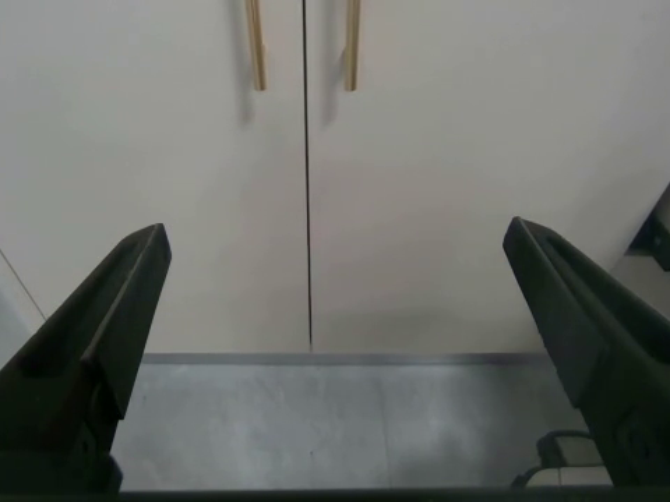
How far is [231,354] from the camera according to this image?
30.55 inches

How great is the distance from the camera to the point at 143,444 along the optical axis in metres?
0.673

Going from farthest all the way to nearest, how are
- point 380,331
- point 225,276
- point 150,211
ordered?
1. point 380,331
2. point 225,276
3. point 150,211

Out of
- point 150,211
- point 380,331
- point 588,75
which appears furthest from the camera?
point 380,331

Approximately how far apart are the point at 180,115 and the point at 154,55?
0.184 feet

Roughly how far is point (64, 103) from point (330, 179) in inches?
10.18

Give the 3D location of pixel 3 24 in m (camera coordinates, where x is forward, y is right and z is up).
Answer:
(0.348, -0.270, 0.185)

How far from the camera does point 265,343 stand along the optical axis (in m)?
0.663

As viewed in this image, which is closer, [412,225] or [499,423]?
[412,225]

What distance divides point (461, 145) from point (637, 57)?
158 mm

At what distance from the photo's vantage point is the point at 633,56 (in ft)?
1.323

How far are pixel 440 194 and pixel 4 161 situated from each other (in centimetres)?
44.9

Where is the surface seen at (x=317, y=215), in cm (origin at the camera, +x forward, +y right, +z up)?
(50.0, -2.1, 4.0)

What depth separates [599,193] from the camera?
505 millimetres

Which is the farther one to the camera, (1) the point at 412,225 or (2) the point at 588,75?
(1) the point at 412,225

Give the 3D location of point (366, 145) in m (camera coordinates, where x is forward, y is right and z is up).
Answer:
(0.445, 0.029, 0.103)

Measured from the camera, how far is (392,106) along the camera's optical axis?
16.48 inches

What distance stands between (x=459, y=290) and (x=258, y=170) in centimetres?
31.1

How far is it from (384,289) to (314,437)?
28.1 centimetres

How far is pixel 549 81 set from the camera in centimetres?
41.3

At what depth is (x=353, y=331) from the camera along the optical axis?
651 mm

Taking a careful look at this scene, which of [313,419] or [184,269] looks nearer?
[184,269]

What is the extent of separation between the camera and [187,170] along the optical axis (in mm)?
450
